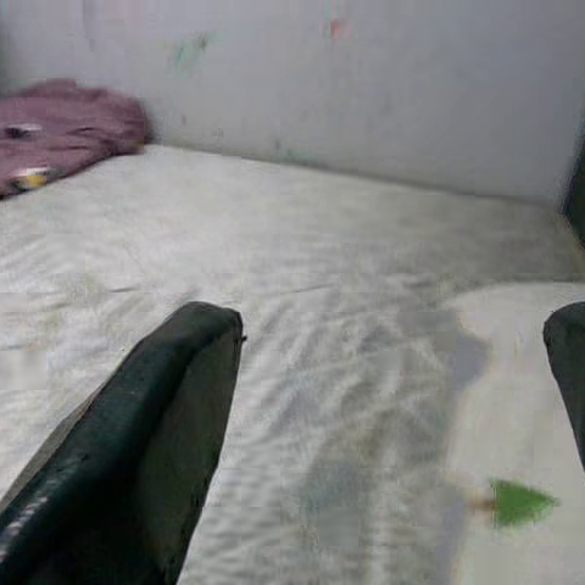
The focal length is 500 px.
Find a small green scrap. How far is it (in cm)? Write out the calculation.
Location: (519, 500)
Endpoints: (491, 503), (557, 500)
Span in the image = √((557 − 491)² + (503 − 500)²) = 66 px
Actual span ≈ 4.6 cm
Depth = focal length × actual span ÷ span in the image = 500 × 4.6 ÷ 66 = 34.8 cm
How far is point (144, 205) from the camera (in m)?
1.102
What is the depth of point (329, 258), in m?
0.955
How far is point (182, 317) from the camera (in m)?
0.085
